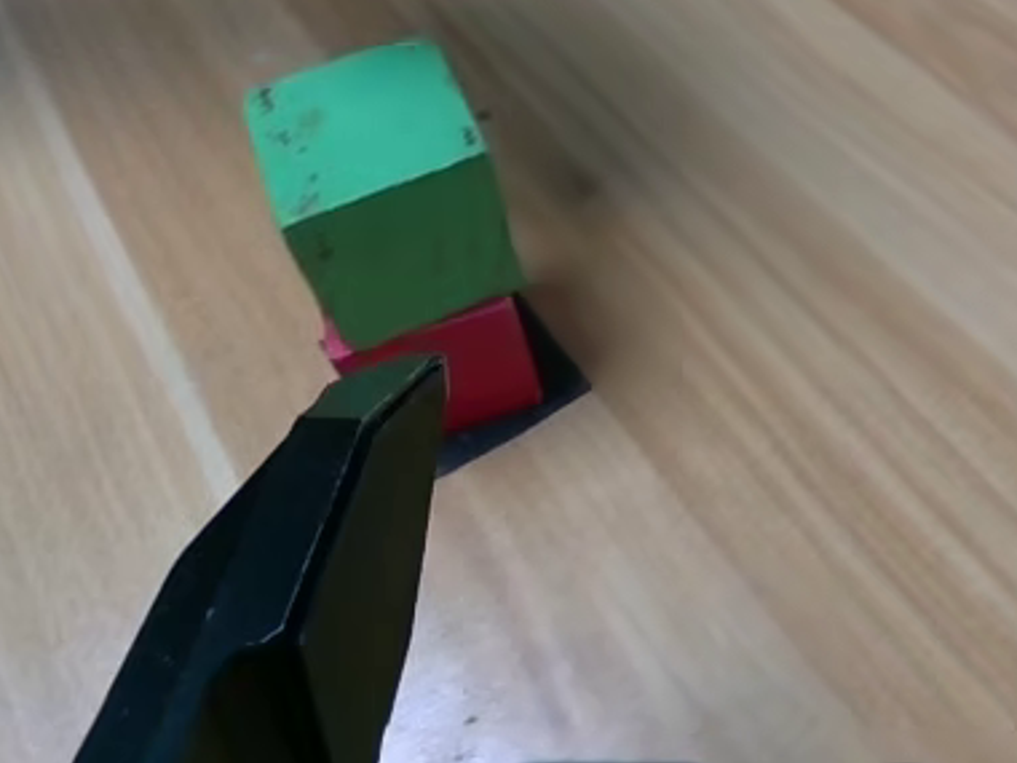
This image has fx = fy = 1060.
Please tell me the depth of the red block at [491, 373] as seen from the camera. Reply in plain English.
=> The depth of the red block at [491, 373] is 238mm.
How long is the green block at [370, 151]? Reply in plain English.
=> End to end, the green block at [370, 151] spans about 56mm.
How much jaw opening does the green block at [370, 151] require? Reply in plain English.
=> A grasp on the green block at [370, 151] requires a jaw opening of about 39mm.
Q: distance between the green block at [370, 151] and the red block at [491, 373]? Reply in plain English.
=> The real-world distance between the green block at [370, 151] and the red block at [491, 373] is approximately 61mm.
